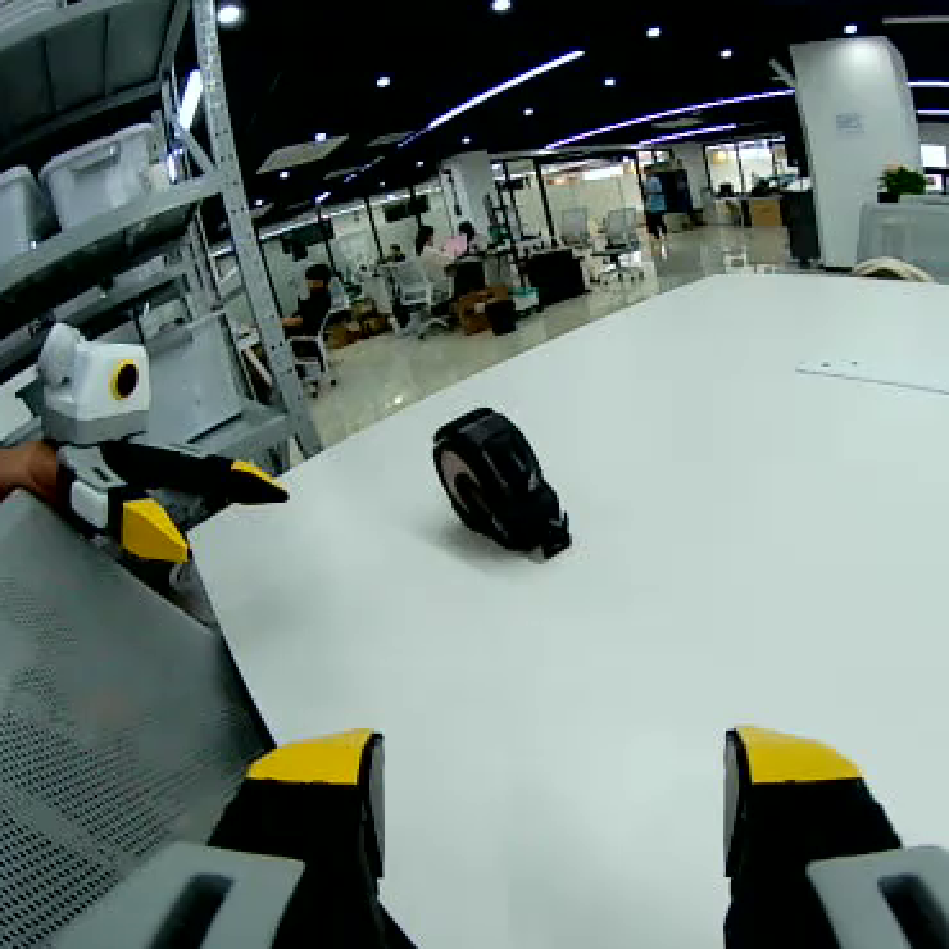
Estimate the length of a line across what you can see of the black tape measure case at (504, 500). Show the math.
Physical size ≈ 9.8 cm
Edge pixels: (462, 416), (529, 549)
Size in the image = sqrt((529 - 462)^2 + (549 - 416)^2) = 149 px
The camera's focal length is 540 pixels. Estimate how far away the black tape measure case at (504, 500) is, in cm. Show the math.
Distance from the camera = focal length * physical size / size in the image = 540 * 9.8 / 149 = 35.5 cm
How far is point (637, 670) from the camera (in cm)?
24.8
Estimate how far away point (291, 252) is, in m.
4.821
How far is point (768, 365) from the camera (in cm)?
57.0
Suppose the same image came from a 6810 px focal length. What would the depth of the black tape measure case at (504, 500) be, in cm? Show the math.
Distance from the camera = focal length * physical size / size in the image = 6810 * 9.8 / 149 = 447.9 cm
